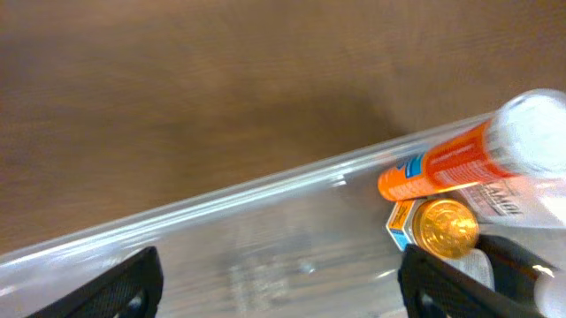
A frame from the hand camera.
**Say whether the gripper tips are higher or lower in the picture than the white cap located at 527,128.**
lower

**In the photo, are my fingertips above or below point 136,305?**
above

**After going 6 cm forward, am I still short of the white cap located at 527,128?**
no

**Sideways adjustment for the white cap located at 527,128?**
4 in right

